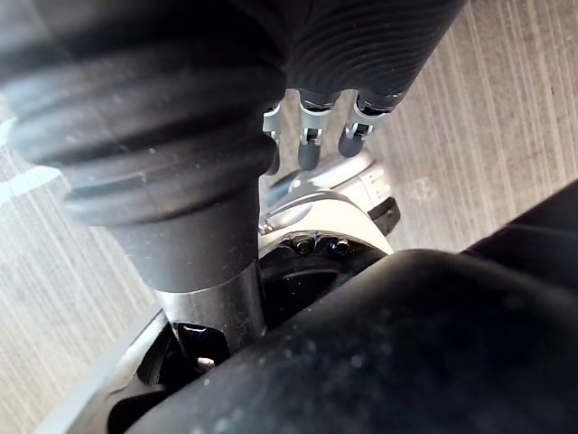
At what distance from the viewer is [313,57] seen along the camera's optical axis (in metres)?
0.089

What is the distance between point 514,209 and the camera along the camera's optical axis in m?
0.555

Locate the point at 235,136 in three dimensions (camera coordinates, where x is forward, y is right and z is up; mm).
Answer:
(57, -10, 20)

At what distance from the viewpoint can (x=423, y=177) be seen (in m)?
0.564

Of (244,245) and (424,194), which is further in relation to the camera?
(424,194)

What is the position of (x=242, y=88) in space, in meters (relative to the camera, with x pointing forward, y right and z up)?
(0.056, -0.008, 0.029)

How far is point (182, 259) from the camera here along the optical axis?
62mm

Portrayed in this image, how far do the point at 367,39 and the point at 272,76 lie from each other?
44mm

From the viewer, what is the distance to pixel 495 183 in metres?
0.549

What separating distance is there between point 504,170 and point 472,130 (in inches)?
4.09

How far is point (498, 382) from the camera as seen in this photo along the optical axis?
43mm

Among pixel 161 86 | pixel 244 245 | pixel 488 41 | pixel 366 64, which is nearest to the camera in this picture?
pixel 161 86

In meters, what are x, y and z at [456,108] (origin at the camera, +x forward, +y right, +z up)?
(0.530, 0.344, 0.235)

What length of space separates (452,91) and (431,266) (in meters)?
0.618

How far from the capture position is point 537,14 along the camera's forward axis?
47.8 centimetres

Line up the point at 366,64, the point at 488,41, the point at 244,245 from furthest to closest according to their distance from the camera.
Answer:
the point at 488,41, the point at 366,64, the point at 244,245

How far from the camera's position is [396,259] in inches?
2.58

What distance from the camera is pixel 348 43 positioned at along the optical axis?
0.085 metres

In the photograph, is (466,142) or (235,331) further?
(466,142)

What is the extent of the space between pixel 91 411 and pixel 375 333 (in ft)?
0.212

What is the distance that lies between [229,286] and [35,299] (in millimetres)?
986

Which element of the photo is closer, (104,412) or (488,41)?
(104,412)

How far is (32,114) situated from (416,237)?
64.2 cm
